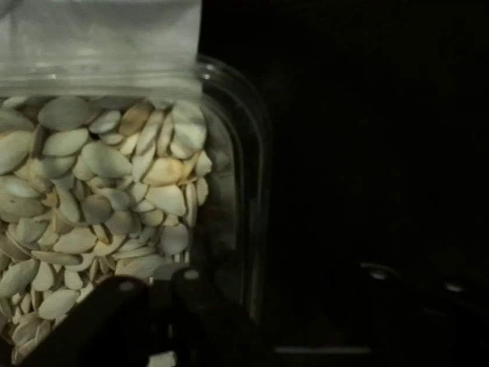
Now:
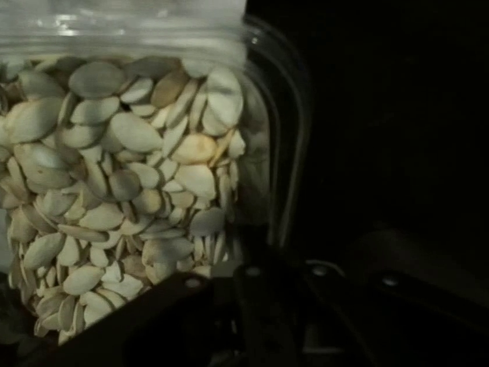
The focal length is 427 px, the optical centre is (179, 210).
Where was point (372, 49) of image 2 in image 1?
[333, 111]
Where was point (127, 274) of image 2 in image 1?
hidden
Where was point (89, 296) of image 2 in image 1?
hidden
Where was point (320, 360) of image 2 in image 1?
on the gripper
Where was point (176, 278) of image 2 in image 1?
on the gripper
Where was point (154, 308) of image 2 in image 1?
on the gripper
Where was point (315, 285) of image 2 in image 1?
on the gripper
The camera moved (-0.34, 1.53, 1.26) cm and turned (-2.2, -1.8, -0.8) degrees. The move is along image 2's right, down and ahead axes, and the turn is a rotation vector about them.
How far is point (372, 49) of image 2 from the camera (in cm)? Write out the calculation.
Same point in image 1: (333, 111)
Lens distortion: small
With the camera's turn undone = (333, 111) rotated by (2.2, 1.8, 0.8) degrees = (351, 95)
Shift in y = 95 - 49 = 46 px
Pixels from centre = 95 - 210 = -115 px
Depth = (focal length * move down - pixels from centre * move ahead) / shift = (427 * 1.53 - (-115) * 1.26) / 46 = (653.31 - (-144.9)) / 46 = 798.21 / 46 = 17.4 cm
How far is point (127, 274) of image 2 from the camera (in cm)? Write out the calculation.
Same point in image 1: hidden, so can't triangulate
Estimated depth ~ 21.1 cm
